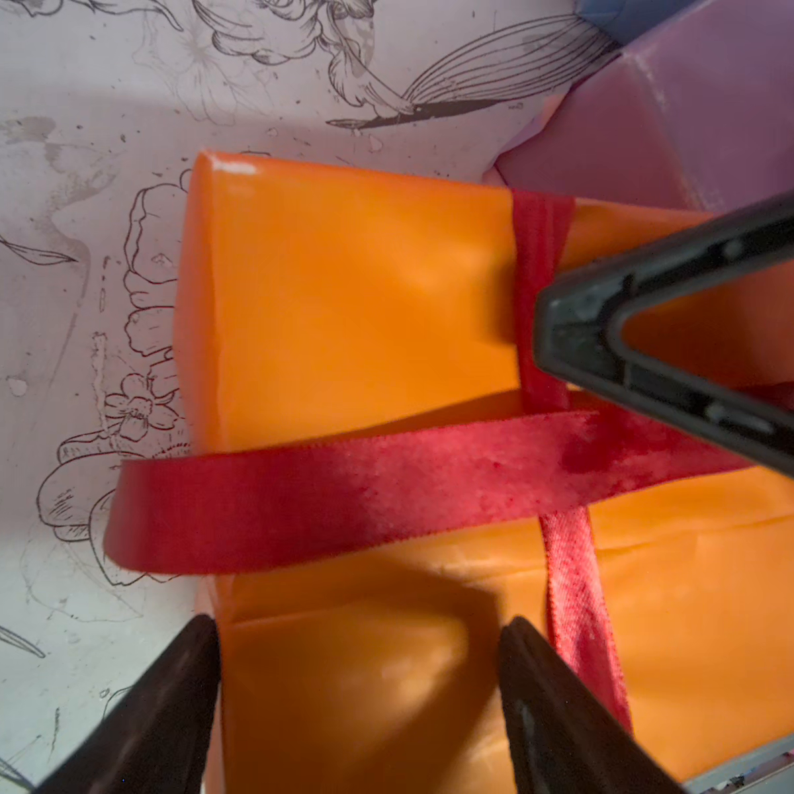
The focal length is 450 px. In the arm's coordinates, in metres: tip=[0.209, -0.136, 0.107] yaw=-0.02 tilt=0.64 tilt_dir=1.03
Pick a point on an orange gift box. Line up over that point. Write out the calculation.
Orange gift box: pixel (343, 321)
Spot straight below the gripper: (363, 641)
Error right in the image ≈ -0.008 m
Error up in the image ≈ 0.062 m
Image right, in the arm's axes = (cos(yaw), sin(yaw)) = (cos(-0.02), sin(-0.02)) = (1.000, -0.020)
Image up, in the arm's axes = (-sin(yaw), cos(yaw)) = (0.020, 1.000)
Move = error right × image right + error up × image up = -0.008 × (1.000, -0.020) + 0.062 × (0.020, 1.000) = (-0.007, 0.062) m
New position = tip + move = (0.209, -0.136) + (-0.007, 0.062) = (0.202, -0.074) m
Distance to move = √((-0.007)² + 0.062²) = 0.062 m
Lined up already (within 0.02 m)? 0.062 ≥ 0.02, so no
